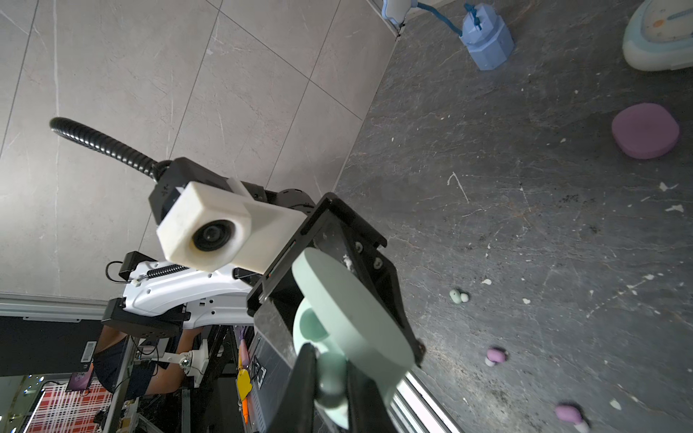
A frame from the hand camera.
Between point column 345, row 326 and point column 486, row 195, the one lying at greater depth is point column 486, row 195.
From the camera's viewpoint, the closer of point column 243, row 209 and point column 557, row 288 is point column 243, row 209.
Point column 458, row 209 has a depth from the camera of 44 cm.
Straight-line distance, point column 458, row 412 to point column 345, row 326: 41 cm.
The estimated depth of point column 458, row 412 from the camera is 36 cm.
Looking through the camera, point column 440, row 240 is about 45 cm away.
